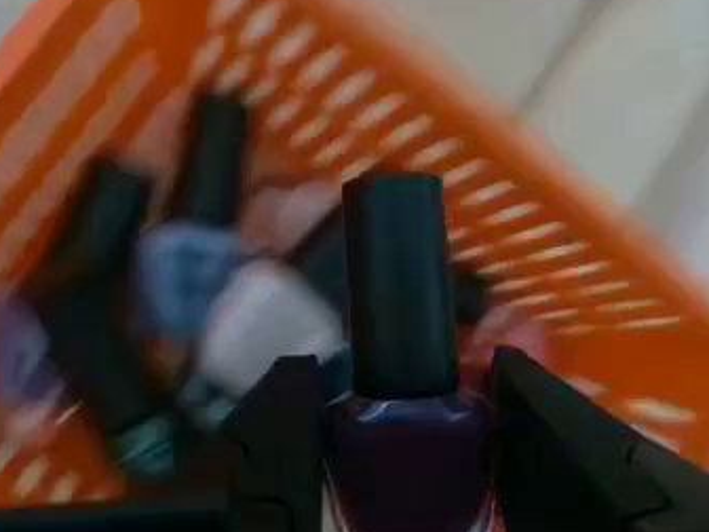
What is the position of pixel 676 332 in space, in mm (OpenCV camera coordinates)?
(69, 14, 146)

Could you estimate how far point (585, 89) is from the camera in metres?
0.201

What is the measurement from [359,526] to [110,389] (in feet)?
0.201

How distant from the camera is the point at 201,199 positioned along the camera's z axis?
0.144m

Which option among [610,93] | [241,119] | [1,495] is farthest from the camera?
[610,93]

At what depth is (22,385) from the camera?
13.4 centimetres

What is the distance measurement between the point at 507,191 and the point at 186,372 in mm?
73

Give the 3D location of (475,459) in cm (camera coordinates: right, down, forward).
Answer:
(1.6, 2.6, 9.3)

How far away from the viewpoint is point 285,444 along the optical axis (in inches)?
2.84

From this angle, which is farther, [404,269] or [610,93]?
[610,93]

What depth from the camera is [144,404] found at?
0.430 feet

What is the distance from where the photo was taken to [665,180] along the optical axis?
0.209 meters

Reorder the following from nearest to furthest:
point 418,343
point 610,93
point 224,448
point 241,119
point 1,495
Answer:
point 224,448
point 418,343
point 1,495
point 241,119
point 610,93

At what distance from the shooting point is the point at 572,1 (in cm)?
20.0

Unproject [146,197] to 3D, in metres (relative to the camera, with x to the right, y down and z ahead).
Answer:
(-0.045, -0.015, 0.148)

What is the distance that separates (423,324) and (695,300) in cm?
7.6

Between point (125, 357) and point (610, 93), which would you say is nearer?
point (125, 357)

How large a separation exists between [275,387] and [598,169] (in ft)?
0.480

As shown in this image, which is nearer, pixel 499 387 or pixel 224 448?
pixel 224 448

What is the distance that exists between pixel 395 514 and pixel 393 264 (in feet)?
0.110

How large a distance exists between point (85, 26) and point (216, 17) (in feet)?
0.088

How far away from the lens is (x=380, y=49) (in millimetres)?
122

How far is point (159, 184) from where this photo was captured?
156 millimetres
